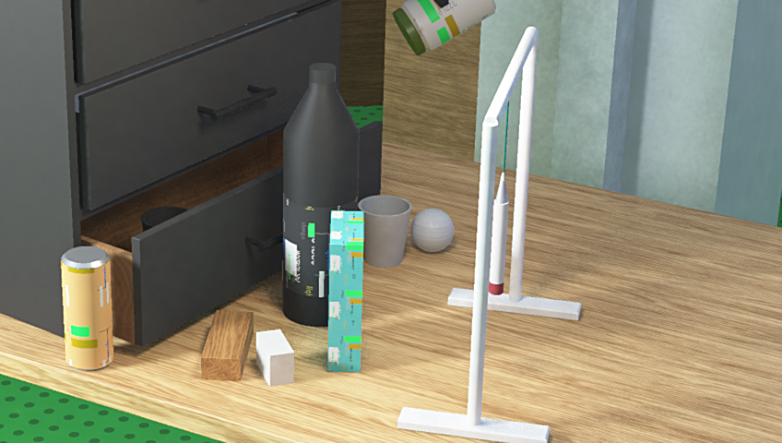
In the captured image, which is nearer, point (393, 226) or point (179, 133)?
point (179, 133)

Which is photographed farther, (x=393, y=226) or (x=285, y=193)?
(x=393, y=226)

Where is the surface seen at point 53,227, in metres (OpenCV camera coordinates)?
(-0.383, 0.007, 2.008)

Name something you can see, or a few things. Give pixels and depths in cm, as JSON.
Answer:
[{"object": "can", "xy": [88, 308], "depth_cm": 195.4}, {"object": "jar", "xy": [439, 21], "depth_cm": 248.0}]

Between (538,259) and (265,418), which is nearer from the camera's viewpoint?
(265,418)

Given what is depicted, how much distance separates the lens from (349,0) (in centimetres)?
490.7

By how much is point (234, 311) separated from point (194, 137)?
0.707ft

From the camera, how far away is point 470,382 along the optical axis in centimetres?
186.3

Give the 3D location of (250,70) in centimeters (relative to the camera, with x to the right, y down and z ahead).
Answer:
(-17.3, -18.5, 217.3)

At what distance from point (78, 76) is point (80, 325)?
0.903ft

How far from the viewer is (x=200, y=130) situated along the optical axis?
2121 mm

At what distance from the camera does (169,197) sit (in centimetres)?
228.6

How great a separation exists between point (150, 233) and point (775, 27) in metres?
1.904

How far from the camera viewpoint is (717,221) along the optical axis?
2.431m

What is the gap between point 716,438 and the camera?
6.217 feet

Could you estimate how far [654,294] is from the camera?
2.213m

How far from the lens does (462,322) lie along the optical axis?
2128 millimetres

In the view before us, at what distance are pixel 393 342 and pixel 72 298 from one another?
14.93 inches
